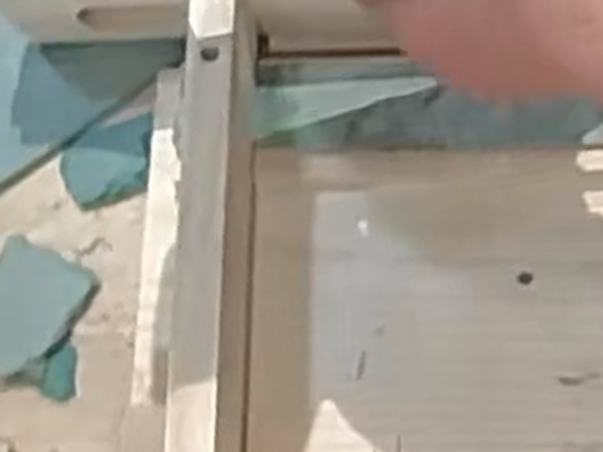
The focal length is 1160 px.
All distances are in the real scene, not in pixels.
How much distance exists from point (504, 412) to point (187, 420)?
13.7 cm

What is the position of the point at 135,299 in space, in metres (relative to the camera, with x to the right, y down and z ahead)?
(-0.077, 0.036, 0.574)

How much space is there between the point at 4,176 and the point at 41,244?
4.3 centimetres

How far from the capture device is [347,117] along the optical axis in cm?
55.9

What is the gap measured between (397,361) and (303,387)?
0.04 metres

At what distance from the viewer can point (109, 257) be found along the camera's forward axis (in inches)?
23.04

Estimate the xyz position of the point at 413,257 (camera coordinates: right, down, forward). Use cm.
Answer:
(5.3, 1.5, 54.2)

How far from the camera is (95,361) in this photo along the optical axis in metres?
0.57

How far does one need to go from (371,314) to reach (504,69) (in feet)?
0.49

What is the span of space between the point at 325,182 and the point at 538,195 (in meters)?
0.10

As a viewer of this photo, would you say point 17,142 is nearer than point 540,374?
No

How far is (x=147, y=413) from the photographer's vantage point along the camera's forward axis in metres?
0.48

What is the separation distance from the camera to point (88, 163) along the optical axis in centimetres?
60.2

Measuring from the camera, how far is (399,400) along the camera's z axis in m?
0.52

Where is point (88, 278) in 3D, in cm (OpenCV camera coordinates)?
(-9.9, 2.6, 57.9)

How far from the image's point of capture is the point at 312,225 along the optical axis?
55.5 cm

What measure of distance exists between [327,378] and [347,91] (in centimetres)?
13.8

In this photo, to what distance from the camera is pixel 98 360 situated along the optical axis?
0.57 metres

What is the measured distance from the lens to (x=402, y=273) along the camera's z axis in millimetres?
541

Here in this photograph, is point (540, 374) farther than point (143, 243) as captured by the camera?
No
